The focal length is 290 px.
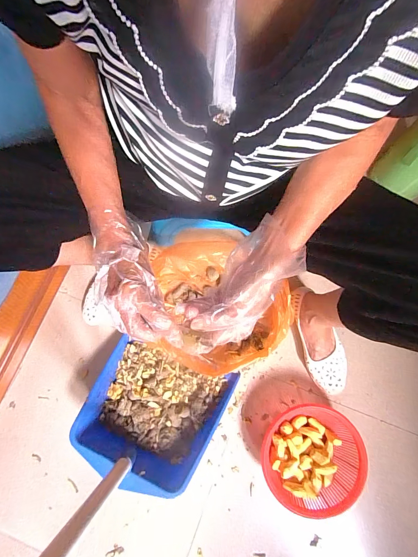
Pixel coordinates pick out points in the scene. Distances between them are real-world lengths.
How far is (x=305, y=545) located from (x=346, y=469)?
182 millimetres

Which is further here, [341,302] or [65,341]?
[65,341]

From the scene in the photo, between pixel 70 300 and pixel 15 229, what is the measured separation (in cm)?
29.5

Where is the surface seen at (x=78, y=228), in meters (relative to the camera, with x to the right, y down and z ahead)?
(-0.210, -0.080, 0.475)

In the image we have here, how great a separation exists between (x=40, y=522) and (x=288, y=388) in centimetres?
57.5

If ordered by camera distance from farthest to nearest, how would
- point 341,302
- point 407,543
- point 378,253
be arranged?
point 407,543
point 341,302
point 378,253

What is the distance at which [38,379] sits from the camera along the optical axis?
2.125 feet

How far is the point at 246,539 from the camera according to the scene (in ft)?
1.902

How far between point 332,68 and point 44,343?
28.10 inches

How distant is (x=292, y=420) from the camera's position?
2.021 feet

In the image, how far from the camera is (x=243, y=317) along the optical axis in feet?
1.083

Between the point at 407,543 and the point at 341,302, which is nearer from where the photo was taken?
the point at 341,302

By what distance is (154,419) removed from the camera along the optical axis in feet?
1.973

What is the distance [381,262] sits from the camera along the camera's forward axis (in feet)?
1.103

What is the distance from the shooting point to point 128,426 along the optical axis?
1.930 ft

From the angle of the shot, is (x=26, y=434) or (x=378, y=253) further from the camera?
(x=26, y=434)

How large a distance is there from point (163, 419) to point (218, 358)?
0.171 meters

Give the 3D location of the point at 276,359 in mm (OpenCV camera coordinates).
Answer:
(153, 183, 660)

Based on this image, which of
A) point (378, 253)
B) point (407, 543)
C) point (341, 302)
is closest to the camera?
point (378, 253)

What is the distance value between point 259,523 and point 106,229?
64.5 cm

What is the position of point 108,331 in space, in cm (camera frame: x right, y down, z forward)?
(-23.2, 12.3, 67.1)

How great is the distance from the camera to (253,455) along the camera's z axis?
61.0cm

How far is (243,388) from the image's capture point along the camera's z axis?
64.4cm
